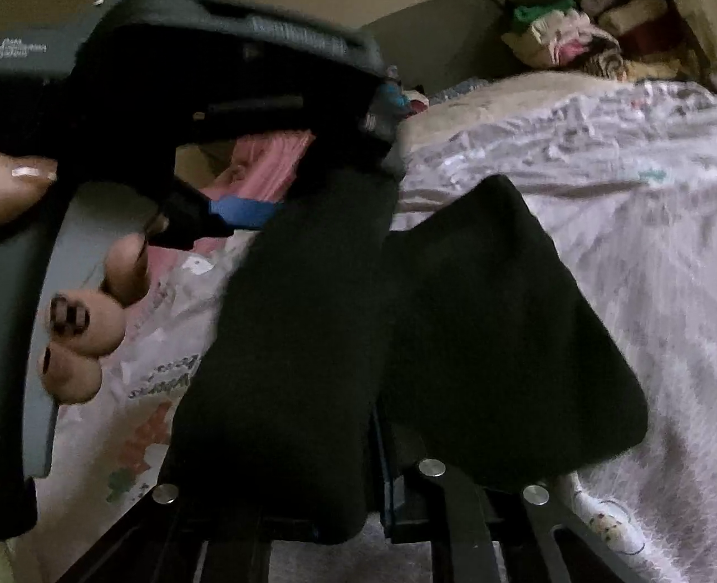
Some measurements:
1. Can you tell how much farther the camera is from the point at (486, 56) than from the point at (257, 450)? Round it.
about 135cm
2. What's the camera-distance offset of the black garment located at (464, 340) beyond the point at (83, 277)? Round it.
about 6cm
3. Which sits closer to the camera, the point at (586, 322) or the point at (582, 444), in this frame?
the point at (582, 444)
